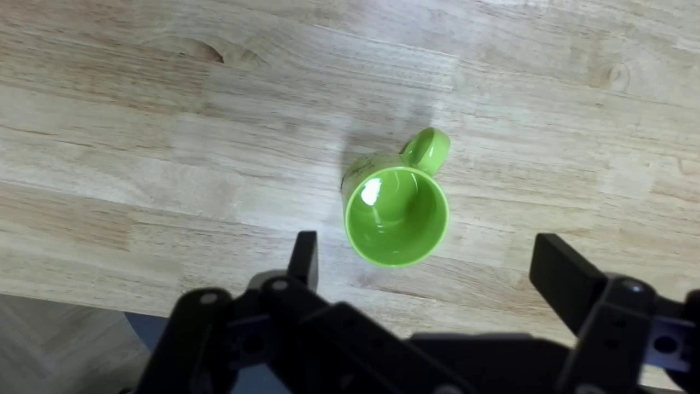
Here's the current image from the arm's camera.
**Question:** distance from camera to the surface at (390, 308)? Roughly is fine.
**Answer:** approx. 45 cm

**Question:** Measure the surface at (222, 24) to the surface at (390, 308), straight line. Roughly is fine.
**Answer:** approx. 34 cm

**Question:** Of the two, the surface at (387, 258) and the surface at (37, 339), which is closest to the camera?
**Answer:** the surface at (387, 258)

**Question:** Give the depth of the surface at (569, 240) relative to the camera. Roughly is fine.
**Answer:** approx. 44 cm

**Question:** Estimate depth: the surface at (459, 218). Roughly is fine.
**Answer:** approx. 43 cm

**Question:** How far back from the lens is the surface at (222, 24)? Roughly is fine.
**Answer:** approx. 37 cm

**Question:** how far away is the surface at (645, 129) from the camera in this shot
Roughly is fine.
**Answer:** approx. 41 cm

